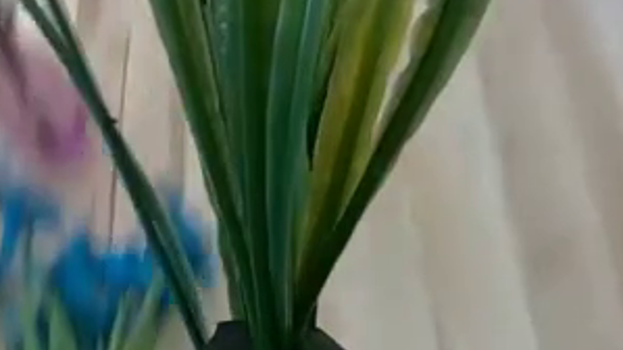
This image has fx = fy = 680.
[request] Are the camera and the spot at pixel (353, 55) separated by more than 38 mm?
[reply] Yes
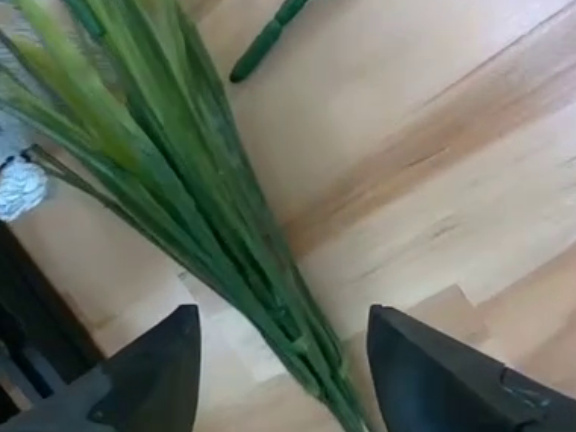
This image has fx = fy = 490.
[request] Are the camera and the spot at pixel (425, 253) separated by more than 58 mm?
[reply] Yes
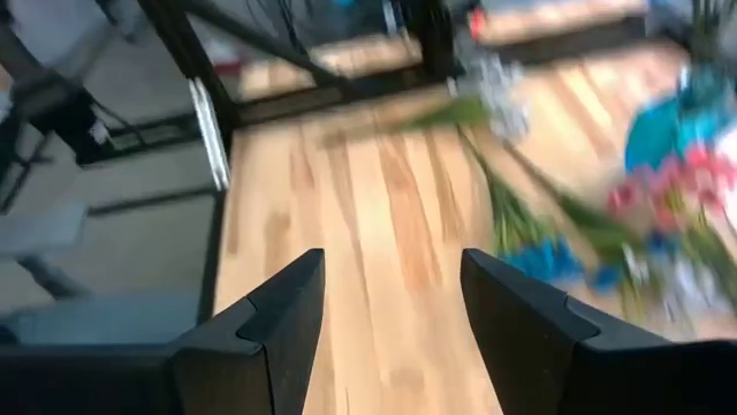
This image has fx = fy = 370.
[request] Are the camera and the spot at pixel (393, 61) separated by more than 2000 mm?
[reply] No
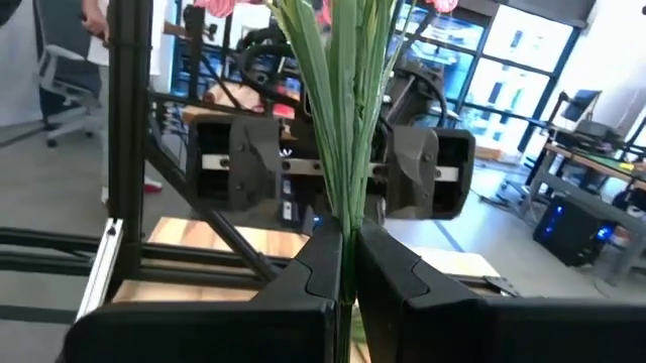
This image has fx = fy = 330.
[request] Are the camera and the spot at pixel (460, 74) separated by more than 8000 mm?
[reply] No
